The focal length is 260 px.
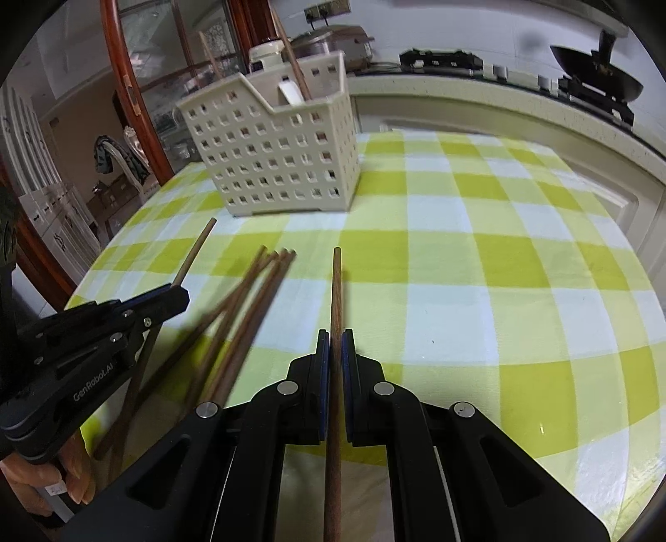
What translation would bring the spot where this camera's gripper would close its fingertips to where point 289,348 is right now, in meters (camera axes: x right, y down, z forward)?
(-0.029, 0.008, 0.024)

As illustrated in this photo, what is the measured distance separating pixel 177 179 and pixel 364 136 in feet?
1.381

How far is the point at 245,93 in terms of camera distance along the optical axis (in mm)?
159

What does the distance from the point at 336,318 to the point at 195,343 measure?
11.1 centimetres

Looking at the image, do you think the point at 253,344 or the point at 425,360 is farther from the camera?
the point at 253,344

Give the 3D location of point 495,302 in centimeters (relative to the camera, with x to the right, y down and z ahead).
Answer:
(10.6, 1.7, 14.6)

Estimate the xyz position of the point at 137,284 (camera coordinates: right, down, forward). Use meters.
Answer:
(-0.229, 0.010, 0.234)

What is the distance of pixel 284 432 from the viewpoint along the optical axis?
62 mm

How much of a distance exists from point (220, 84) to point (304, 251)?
6.51 inches

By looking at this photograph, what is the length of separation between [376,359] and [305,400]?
0.074 metres

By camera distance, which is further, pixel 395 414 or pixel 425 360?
pixel 425 360

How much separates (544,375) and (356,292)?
5.40 inches

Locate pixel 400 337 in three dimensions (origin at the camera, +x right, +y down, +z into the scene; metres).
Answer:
(0.038, 0.036, 0.145)

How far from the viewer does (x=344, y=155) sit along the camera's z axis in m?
0.209

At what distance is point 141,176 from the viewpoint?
5.547 feet

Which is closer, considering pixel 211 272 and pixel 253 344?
pixel 253 344

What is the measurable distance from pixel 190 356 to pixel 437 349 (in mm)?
166

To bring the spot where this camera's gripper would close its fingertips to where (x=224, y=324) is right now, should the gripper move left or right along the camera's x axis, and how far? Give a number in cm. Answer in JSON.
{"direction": "left", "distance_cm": 8.0}

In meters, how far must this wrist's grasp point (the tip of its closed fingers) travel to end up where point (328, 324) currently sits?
0.032

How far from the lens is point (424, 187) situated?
9.78 inches

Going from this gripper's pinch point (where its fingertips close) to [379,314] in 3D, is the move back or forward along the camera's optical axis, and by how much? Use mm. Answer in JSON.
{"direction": "forward", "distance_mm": 29}

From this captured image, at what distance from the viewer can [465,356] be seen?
0.419 ft

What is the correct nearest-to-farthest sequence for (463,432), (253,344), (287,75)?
(463,432), (253,344), (287,75)

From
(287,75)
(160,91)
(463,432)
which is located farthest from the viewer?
(160,91)

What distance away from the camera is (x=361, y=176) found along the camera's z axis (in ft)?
0.943

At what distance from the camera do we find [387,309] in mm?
160

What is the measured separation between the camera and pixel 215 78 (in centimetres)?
94.3
